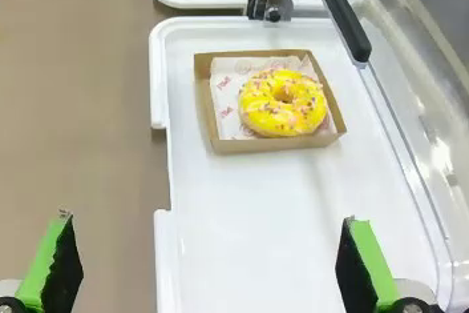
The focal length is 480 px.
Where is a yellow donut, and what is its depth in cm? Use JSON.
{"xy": [281, 103], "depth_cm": 48.7}
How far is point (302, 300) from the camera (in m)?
0.373
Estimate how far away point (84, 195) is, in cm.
44.6
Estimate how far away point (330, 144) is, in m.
0.487
